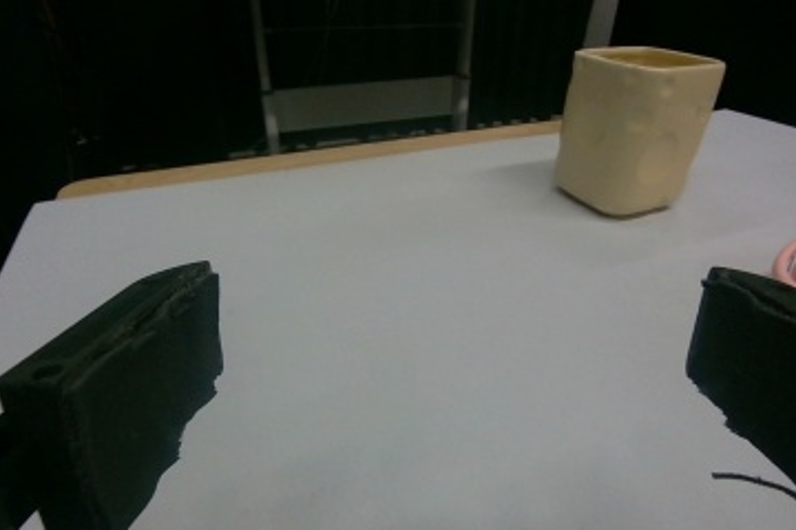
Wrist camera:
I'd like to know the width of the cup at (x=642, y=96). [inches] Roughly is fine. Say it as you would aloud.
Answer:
Four inches
